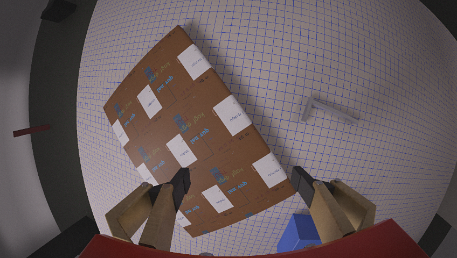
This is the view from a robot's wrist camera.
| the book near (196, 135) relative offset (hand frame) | left 0.044 metres; up 0.018 metres; forward 0.055 metres |
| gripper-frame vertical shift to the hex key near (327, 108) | up 0.050 metres |
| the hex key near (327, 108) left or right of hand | right |
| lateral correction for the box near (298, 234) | right |
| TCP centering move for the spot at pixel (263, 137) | right 0.027 metres; up 0.015 metres |
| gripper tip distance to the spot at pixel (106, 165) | 0.245 metres |
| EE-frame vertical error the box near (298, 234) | down 0.080 metres |
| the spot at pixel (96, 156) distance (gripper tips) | 0.271 metres |
